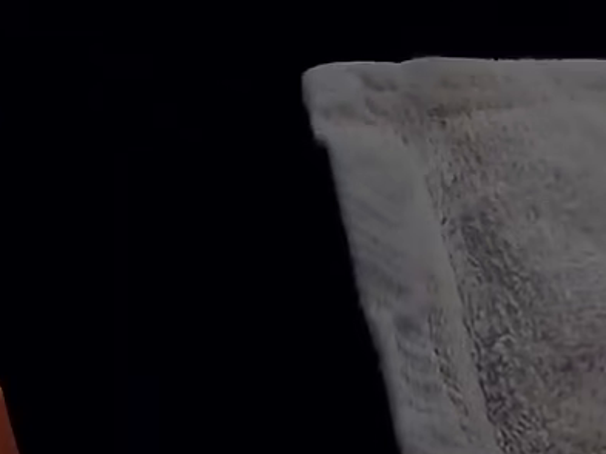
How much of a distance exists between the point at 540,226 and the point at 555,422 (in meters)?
0.04

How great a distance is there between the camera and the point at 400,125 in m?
0.17

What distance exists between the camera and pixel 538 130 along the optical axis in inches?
6.84

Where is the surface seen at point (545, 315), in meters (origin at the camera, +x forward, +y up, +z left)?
(0.152, -0.016, -0.045)

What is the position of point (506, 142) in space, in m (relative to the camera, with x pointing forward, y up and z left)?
(0.171, 0.018, -0.042)

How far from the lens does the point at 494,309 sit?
0.15 m

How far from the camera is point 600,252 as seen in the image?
6.31 inches

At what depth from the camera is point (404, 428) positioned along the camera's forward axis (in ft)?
0.46

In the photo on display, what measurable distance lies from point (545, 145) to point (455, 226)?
30 mm

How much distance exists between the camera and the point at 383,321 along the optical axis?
0.15 meters

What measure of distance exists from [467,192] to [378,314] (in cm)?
3.3

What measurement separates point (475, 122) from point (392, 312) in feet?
0.16

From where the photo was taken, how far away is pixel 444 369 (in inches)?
5.72

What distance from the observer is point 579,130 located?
0.574 ft

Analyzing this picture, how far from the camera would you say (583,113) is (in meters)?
0.18

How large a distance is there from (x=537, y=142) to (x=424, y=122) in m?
0.02

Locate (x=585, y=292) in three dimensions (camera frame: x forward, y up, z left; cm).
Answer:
(15.5, -1.2, -5.4)
